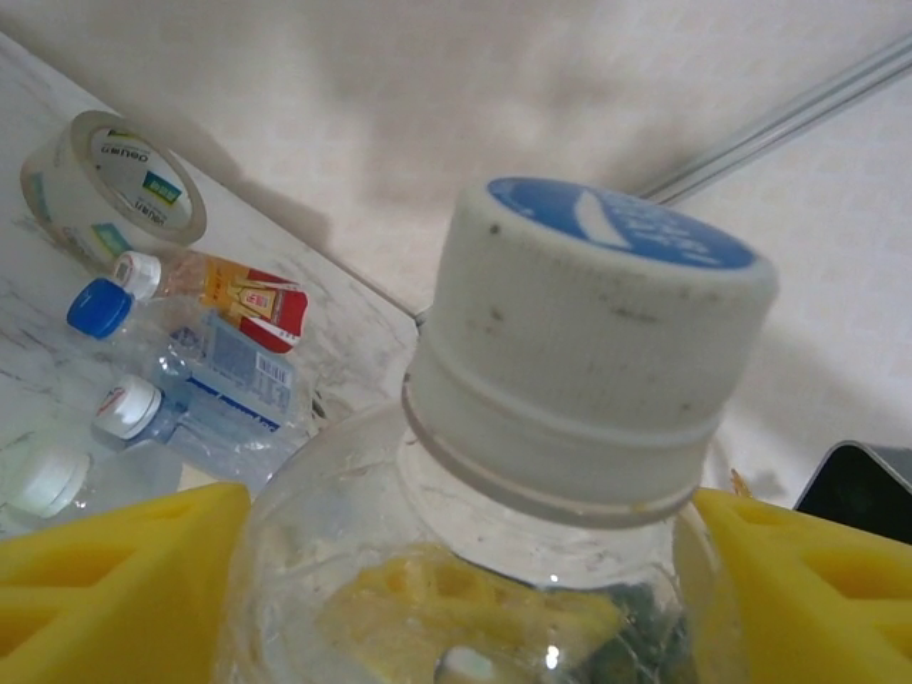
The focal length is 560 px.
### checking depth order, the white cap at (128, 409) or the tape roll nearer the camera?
white cap

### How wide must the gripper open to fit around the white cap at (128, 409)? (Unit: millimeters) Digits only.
27

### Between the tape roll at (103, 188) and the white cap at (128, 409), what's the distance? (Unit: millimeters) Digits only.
144

